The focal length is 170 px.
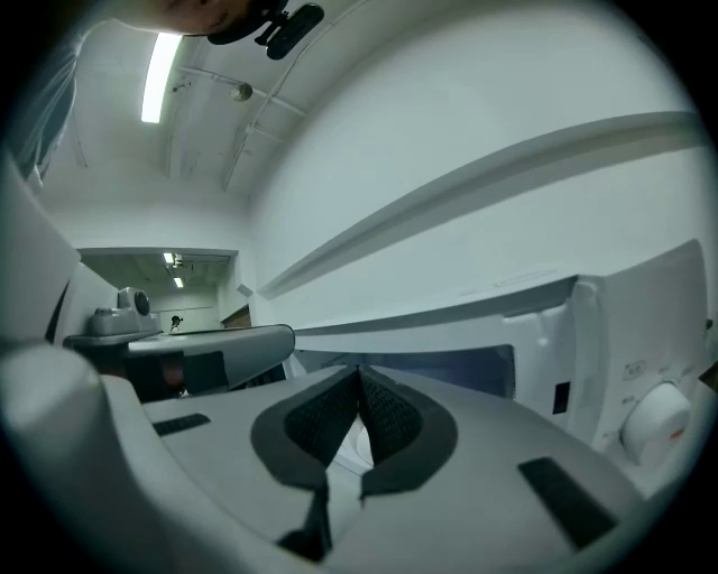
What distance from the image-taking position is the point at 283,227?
1.49m

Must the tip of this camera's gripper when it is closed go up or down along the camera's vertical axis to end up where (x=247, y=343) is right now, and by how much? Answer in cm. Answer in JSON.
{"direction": "up", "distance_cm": 1.9}

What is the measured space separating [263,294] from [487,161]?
2.49m

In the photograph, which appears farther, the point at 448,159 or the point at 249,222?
the point at 249,222

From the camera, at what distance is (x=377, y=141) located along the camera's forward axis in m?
0.80

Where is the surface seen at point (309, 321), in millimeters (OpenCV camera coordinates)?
(-470, 334, 1515)

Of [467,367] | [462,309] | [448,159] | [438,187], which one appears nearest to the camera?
[462,309]

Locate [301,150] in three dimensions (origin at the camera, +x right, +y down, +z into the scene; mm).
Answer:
(-544, -1251, 1284)

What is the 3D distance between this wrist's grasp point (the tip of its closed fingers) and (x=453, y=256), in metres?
0.81

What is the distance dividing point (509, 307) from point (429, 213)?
86.7 cm

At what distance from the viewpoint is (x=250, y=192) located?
2177 mm

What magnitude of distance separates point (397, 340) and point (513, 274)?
784mm

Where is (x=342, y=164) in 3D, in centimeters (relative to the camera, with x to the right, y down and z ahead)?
(-11.3, -79.8, 97.4)

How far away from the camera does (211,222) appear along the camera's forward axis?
1.78 m

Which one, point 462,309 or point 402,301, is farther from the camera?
point 402,301

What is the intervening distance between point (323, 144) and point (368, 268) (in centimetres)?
106.0

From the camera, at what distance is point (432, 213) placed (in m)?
0.79

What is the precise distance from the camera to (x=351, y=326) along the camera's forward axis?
155mm

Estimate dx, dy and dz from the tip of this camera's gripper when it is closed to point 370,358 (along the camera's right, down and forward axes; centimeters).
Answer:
(3.4, 13.1, 29.9)

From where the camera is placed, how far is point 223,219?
1915 mm

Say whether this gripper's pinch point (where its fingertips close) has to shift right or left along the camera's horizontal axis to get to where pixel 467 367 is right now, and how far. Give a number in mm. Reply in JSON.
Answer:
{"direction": "right", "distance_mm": 237}

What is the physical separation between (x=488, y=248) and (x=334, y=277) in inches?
38.94

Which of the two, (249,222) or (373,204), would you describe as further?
(249,222)

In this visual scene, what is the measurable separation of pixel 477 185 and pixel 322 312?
133.5 cm

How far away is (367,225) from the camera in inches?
38.26

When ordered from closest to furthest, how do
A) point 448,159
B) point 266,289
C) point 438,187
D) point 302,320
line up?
point 448,159 → point 438,187 → point 302,320 → point 266,289

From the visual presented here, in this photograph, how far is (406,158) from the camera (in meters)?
0.71
